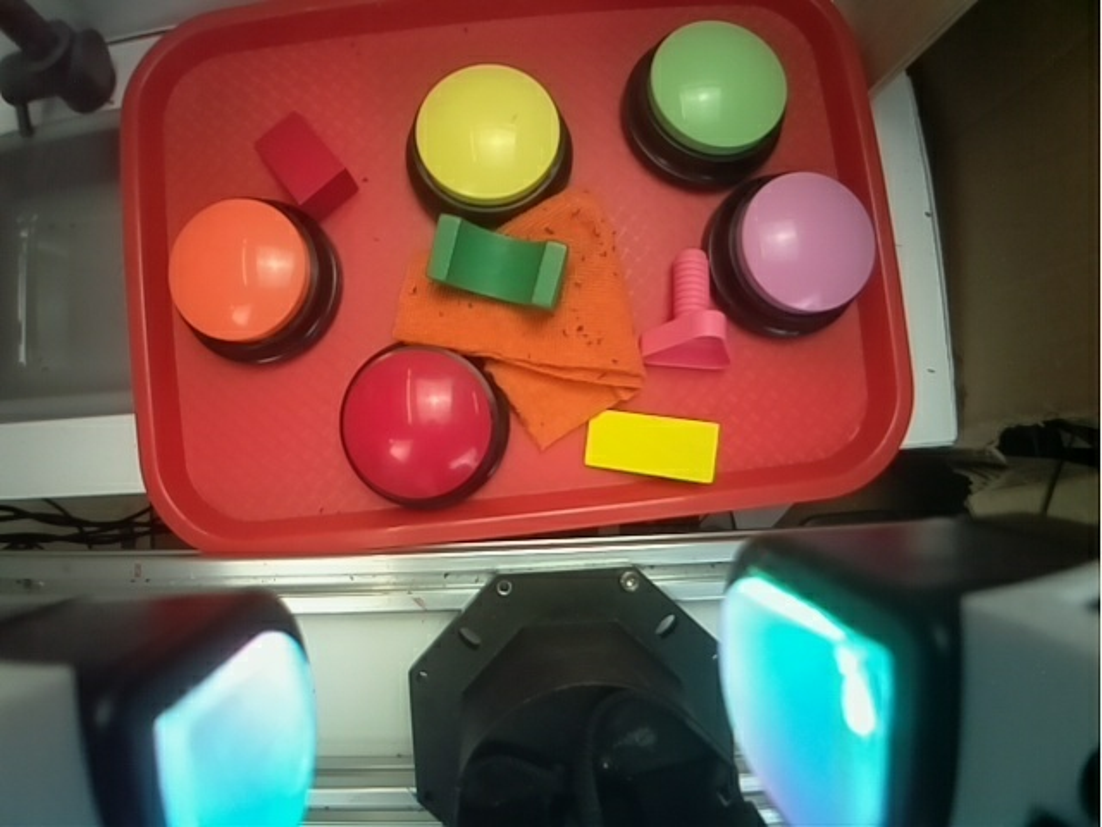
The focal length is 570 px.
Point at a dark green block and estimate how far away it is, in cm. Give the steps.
Position in the image: (498, 262)
Opposite edges: (433, 249), (561, 280)
Size in pixels = √((561 − 433)² + (280 − 249)²) = 132 px
True size ≈ 6.2 cm
Distance from the camera = focal length × true size ÷ size in pixels = 570 × 6.2 ÷ 132 = 26.8 cm
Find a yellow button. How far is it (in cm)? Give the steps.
Position in the image: (491, 135)
Opposite edges: (414, 134), (560, 134)
Size in pixels = 560 − 414 = 146 px
True size ≈ 7.2 cm
Distance from the camera = focal length × true size ÷ size in pixels = 570 × 7.2 ÷ 146 = 28.1 cm
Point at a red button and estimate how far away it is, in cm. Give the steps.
Position in the image: (420, 419)
Opposite edges: (341, 428), (507, 428)
Size in pixels = 507 − 341 = 166 px
True size ≈ 8.0 cm
Distance from the camera = focal length × true size ÷ size in pixels = 570 × 8.0 ÷ 166 = 27.5 cm
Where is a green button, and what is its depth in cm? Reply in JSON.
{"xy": [717, 90], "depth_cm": 27.7}
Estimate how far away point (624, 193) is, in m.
0.31
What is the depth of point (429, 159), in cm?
27.4
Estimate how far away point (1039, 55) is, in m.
0.24
